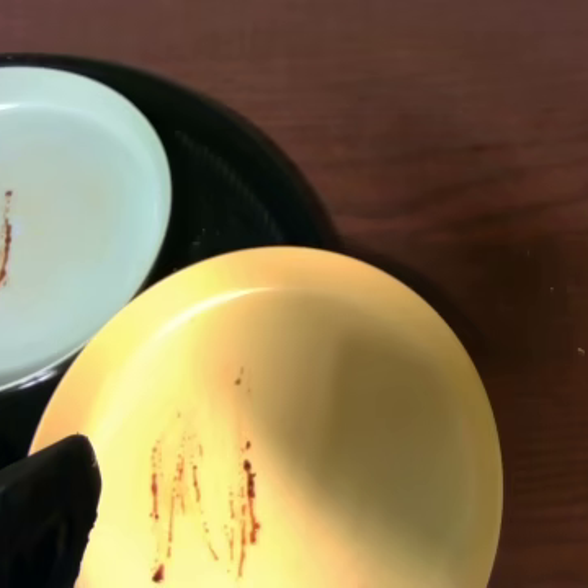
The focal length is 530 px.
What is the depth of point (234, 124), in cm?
29.9
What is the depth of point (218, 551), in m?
0.203
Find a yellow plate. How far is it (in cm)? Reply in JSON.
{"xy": [271, 397], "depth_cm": 22.6}
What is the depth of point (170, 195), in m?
0.268
